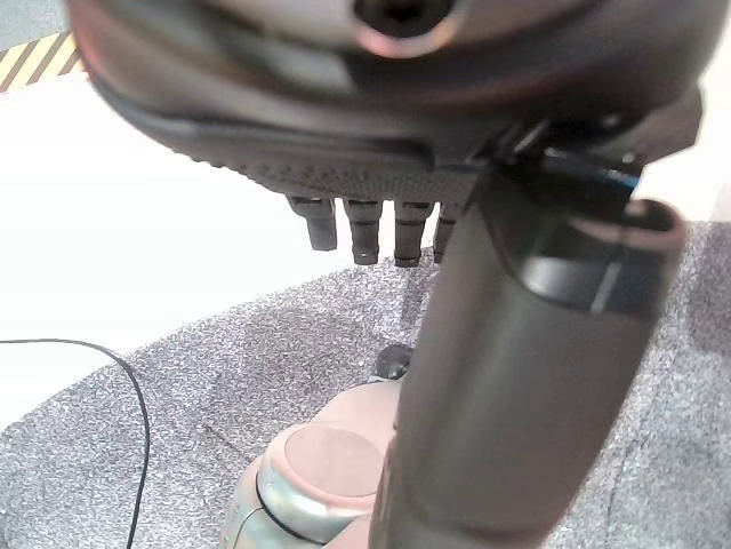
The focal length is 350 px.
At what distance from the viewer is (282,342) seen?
0.512m

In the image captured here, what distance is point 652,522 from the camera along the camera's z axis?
0.466 metres

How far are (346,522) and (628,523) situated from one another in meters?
0.526

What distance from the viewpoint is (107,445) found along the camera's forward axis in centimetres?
51.1

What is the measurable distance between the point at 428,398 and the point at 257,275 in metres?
0.488

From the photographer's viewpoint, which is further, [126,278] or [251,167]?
[126,278]

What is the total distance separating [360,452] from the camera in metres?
0.195

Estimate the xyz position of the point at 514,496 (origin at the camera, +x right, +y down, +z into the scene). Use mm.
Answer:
(27, 42, 70)

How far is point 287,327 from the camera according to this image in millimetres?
513

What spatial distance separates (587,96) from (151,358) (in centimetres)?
61.1

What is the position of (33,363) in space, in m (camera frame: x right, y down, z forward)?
(-0.525, 0.116, 0.522)

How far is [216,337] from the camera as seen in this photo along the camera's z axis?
0.516m

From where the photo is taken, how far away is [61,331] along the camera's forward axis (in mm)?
524

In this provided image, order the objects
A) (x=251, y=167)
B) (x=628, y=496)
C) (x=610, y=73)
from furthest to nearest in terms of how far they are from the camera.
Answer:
(x=628, y=496)
(x=251, y=167)
(x=610, y=73)

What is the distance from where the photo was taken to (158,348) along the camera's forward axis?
0.518 meters

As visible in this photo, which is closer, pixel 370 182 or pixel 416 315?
pixel 370 182

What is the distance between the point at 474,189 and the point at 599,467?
55.9cm

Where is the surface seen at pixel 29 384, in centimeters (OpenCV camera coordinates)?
(-53.1, 14.9, 52.0)

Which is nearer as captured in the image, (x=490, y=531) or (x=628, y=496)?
(x=490, y=531)

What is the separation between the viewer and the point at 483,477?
6.9 cm

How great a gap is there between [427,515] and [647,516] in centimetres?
58.3

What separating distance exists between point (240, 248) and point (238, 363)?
0.170 metres

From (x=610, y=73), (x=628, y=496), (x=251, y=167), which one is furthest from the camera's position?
(x=628, y=496)
